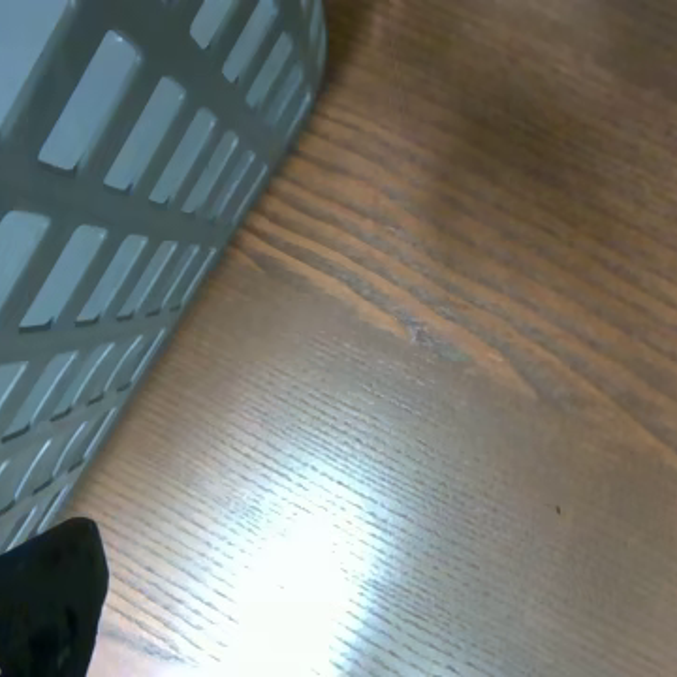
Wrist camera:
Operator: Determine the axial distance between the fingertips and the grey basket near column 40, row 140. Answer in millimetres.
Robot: 49
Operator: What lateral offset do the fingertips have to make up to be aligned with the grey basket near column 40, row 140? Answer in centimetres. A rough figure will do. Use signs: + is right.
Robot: -7
